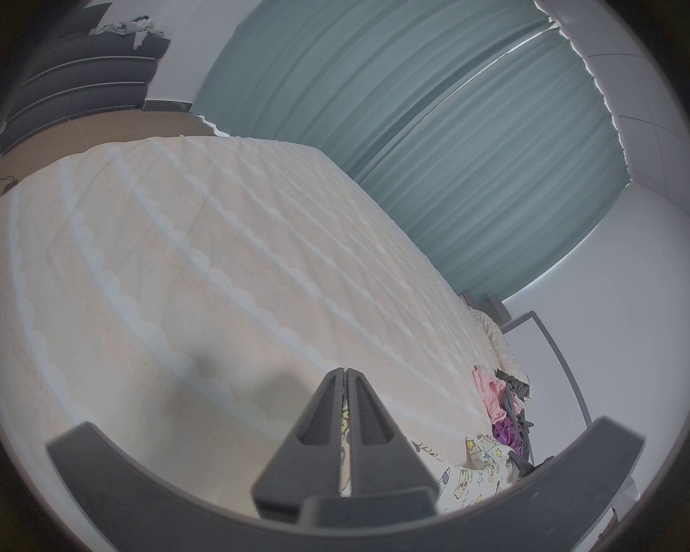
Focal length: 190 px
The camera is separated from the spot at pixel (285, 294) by 198 millimetres.
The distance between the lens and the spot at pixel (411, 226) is 1321 millimetres.
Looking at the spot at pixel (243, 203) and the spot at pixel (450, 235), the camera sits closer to the spot at pixel (243, 203).
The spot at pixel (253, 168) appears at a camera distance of 315 millimetres.
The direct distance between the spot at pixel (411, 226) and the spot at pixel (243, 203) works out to 1287 millimetres.
